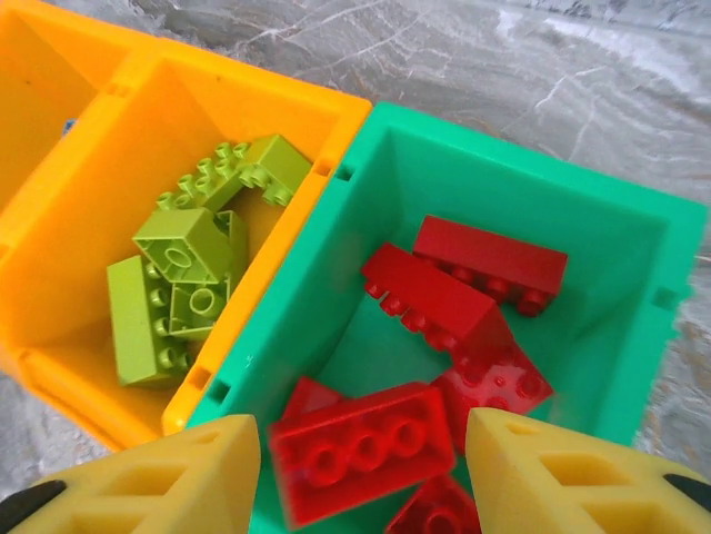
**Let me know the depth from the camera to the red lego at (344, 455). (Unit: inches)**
6 in

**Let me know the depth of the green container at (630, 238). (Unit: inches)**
6 in

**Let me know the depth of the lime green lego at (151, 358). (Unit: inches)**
8 in

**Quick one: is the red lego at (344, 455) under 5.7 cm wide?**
Yes

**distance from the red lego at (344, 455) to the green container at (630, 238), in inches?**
5 in

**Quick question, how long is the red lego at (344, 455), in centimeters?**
6 cm

